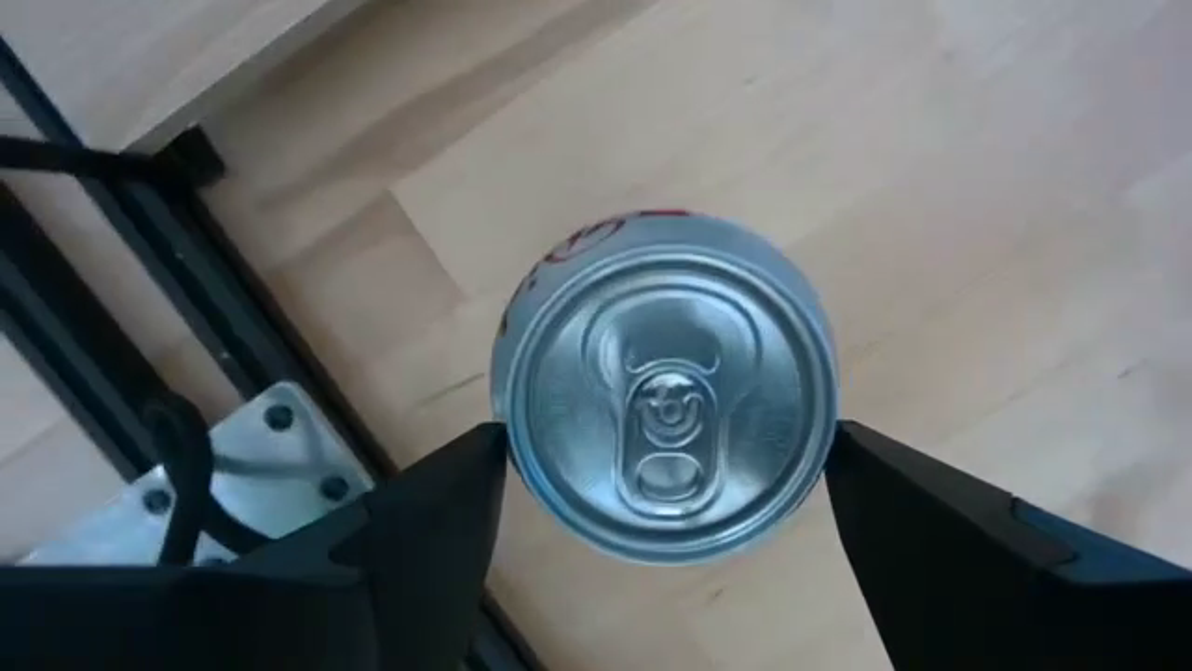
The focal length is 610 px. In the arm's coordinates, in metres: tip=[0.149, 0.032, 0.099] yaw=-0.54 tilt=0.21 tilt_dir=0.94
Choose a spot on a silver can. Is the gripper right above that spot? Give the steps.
Silver can: pixel (663, 388)
Going straight down, the gripper lands at: (657, 447)
Gap right in the picture ≈ 0.000 m
Gap up in the picture ≈ 0.014 m
Picture right, in the arm's axes = (cos(yaw), sin(yaw)) = (cos(-0.54), sin(-0.54)) = (0.858, -0.514)
Picture up, in the arm's axes = (-sin(yaw), cos(yaw)) = (0.514, 0.858)
Move = gap right × picture right + gap up × picture up = 0.000 × (0.858, -0.514) + 0.014 × (0.514, 0.858) = (0.007, 0.012) m
New position = tip + move = (0.149, 0.032) + (0.007, 0.012) = (0.156, 0.044) m
Distance to move = √(0.007² + 0.012²) = 0.014 m
Lined up (within 0.02 m)? 0.014 < 0.02, so yes
